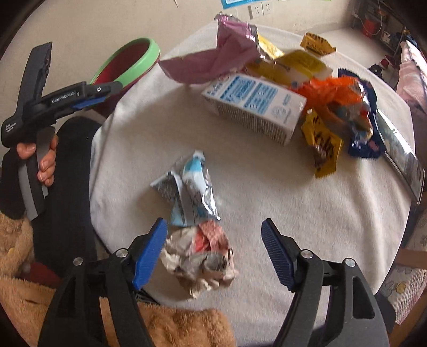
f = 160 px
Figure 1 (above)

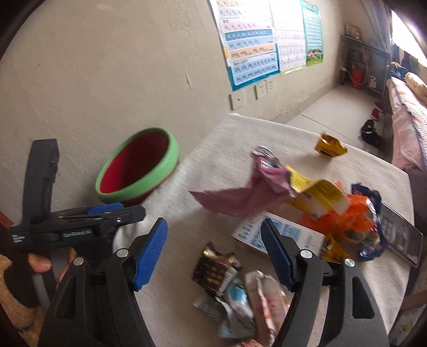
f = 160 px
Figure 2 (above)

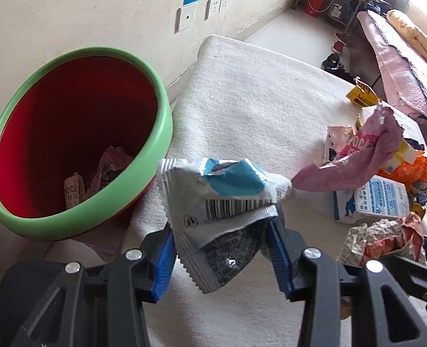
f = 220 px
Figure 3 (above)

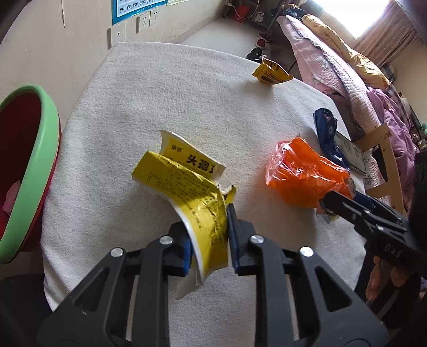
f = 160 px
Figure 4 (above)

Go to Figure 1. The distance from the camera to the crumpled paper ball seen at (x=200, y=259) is 11.7 cm.
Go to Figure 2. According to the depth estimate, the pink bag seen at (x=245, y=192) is 19.3 cm from the camera.
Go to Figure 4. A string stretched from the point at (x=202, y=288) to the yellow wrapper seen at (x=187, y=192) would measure 9.7 cm.
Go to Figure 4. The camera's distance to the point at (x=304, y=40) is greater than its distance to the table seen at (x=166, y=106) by 41.7 cm.
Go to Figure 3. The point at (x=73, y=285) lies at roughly 5.8 cm from the camera.
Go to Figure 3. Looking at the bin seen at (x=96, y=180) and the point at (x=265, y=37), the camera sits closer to the bin seen at (x=96, y=180).
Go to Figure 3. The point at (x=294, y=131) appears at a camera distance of 25.3 cm.
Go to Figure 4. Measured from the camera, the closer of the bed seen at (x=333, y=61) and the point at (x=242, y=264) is the point at (x=242, y=264).
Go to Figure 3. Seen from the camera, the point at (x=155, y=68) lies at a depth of 60.6 cm.
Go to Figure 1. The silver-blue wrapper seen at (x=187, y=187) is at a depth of 14.6 cm.
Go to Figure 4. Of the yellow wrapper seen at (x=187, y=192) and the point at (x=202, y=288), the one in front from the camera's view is the yellow wrapper seen at (x=187, y=192).
